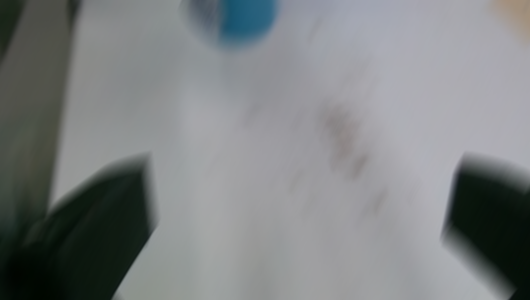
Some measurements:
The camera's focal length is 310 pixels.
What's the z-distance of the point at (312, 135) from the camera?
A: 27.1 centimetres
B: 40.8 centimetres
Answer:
A
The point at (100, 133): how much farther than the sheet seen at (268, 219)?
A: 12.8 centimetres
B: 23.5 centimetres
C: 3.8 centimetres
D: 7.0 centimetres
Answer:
C
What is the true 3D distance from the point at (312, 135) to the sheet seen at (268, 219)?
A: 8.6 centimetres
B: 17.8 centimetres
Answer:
A
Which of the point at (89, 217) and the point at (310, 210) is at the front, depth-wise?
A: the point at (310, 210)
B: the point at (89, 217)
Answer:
B
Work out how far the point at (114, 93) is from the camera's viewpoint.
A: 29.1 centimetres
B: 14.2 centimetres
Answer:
A
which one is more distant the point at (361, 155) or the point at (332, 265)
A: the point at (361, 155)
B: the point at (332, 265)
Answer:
A
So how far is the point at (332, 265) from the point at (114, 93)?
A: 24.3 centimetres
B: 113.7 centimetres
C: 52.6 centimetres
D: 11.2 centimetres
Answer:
A
